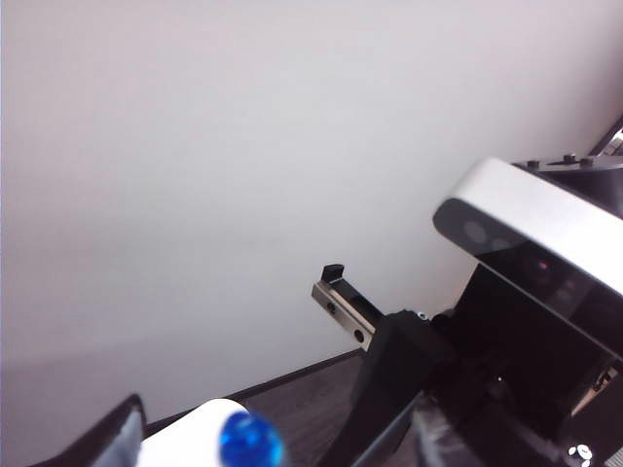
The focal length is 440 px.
does the camera sit more than 3000 millimeters from pixel (596, 76)

no

Work out how far pixel (380, 349) is from the camera's viewpoint. No need to be exact.

By my estimate, pixel (380, 349) is 168 millimeters from the camera.

Which is further into the scene, pixel (233, 114) or pixel (492, 421)?

Between pixel (233, 114) and pixel (492, 421), the greater distance from the camera belongs to pixel (233, 114).

Tell me the distance from the viewpoint to pixel (315, 90). No need to be exact.

Pixel (315, 90) has a depth from the camera of 791 millimeters.

camera to pixel (518, 80) distance pls
No need to be exact.

The camera depth at pixel (518, 80) is 1197 millimeters.

